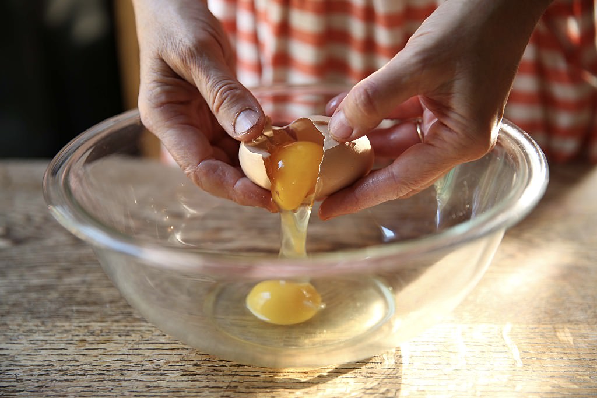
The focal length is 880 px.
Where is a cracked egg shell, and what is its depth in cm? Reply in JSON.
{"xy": [332, 158], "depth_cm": 42.3}
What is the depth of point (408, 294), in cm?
38.7
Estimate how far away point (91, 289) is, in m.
0.464
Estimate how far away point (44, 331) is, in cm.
43.2
